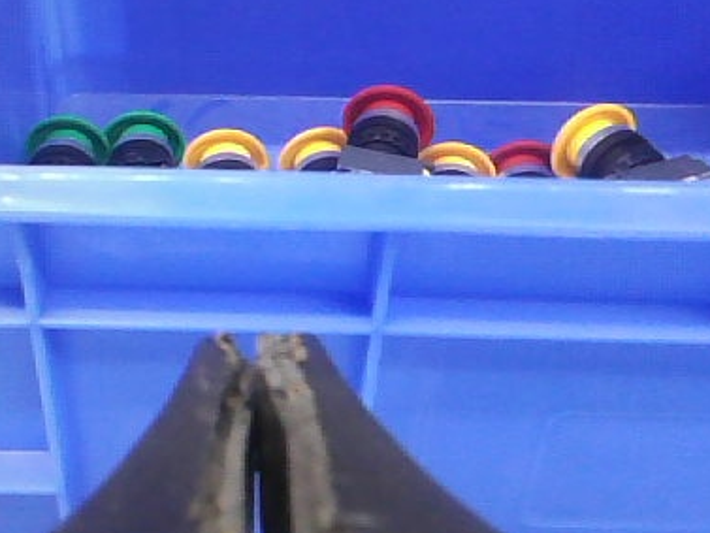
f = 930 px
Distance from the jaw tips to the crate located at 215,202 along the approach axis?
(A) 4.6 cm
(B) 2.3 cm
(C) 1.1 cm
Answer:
(A)
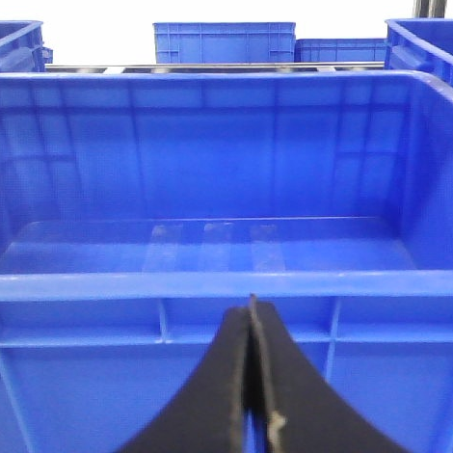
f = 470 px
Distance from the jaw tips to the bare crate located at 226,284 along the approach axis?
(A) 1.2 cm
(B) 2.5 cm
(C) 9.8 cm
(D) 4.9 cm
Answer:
(D)
